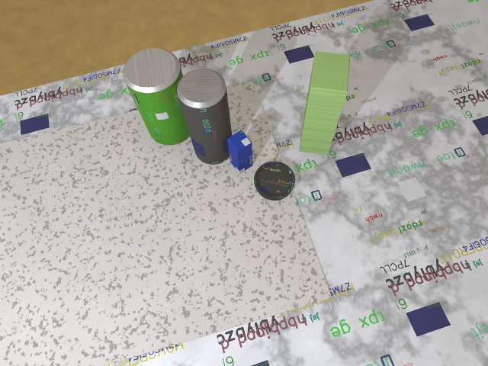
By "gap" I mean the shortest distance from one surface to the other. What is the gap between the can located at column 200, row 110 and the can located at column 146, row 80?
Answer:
Approx. 0.5 inches
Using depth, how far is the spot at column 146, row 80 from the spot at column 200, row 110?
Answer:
Approx. 3.0 inches
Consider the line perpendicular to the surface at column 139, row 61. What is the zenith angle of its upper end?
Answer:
Approx. 0°
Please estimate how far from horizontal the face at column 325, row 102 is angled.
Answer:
Approx. 90°
